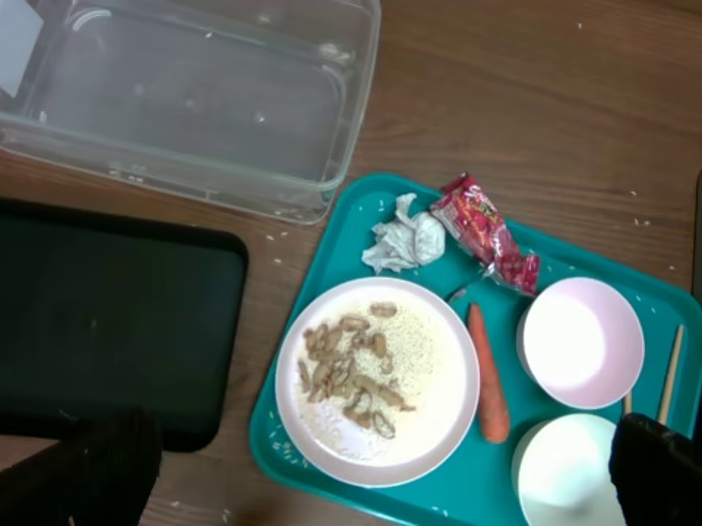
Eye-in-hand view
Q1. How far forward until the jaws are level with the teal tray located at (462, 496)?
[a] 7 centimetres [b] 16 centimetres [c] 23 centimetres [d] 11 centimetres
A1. c

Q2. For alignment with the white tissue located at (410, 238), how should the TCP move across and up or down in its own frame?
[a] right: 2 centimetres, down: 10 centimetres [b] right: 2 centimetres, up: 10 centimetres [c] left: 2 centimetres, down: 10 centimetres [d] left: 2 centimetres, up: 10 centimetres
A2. a

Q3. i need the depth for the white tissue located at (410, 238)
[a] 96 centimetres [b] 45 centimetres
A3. b

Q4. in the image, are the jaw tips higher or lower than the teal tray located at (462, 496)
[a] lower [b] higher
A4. b

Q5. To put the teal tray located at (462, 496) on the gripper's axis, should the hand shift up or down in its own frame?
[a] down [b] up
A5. a

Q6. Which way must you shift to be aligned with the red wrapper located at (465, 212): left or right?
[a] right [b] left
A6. a

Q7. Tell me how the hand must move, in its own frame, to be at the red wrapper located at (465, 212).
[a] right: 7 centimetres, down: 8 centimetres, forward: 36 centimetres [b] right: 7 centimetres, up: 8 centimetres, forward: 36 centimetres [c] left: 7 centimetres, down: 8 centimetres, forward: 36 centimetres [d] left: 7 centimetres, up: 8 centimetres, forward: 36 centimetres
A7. a

